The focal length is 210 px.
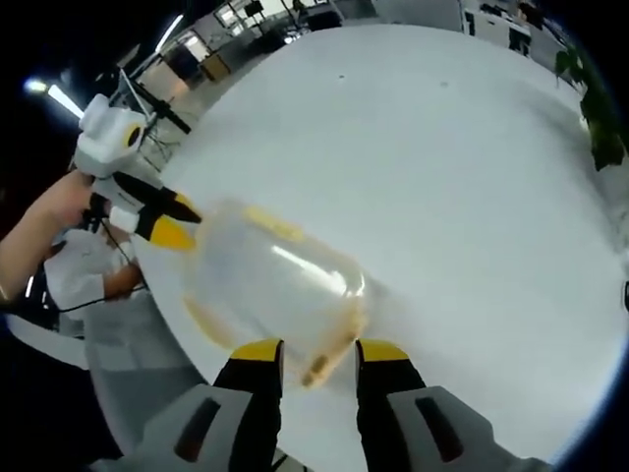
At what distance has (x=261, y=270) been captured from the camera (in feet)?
0.805

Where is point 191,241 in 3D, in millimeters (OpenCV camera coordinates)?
(-130, -1, 185)

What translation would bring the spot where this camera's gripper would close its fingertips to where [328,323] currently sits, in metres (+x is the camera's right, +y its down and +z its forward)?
(0.000, 0.025, 0.070)

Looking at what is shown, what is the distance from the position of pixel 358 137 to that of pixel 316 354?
0.912 ft

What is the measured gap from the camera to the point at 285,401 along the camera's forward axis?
0.594ft

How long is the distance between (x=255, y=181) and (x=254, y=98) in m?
0.326

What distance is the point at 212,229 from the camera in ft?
0.999

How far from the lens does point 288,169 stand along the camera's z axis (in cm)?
28.5

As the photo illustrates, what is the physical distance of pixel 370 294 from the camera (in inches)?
7.60

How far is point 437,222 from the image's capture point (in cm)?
18.9

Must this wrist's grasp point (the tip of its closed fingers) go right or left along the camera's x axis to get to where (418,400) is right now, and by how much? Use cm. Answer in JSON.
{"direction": "right", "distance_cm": 2.2}

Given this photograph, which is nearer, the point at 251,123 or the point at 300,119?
the point at 300,119

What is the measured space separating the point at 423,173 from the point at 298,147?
0.186m

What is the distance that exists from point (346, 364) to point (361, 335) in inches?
1.30

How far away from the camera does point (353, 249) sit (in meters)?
0.214

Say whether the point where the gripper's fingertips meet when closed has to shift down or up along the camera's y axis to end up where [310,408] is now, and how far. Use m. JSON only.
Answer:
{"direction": "down", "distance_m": 0.122}

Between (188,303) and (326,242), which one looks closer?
(326,242)

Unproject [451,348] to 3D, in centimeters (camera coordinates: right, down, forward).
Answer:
(12.5, 9.9, 14.6)

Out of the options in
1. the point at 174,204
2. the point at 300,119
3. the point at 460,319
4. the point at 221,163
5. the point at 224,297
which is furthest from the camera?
the point at 221,163

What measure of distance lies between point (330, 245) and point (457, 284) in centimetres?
13.9

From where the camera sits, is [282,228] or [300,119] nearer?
[282,228]

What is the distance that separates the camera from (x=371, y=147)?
0.248 metres

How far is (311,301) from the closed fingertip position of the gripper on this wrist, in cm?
8.6

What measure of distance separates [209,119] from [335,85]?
423mm

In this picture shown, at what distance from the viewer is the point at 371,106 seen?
277 mm

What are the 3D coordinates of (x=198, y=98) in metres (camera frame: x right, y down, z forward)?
(-2.620, -3.146, 3.168)

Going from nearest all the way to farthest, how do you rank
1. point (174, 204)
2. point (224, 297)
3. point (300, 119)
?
point (174, 204) < point (224, 297) < point (300, 119)
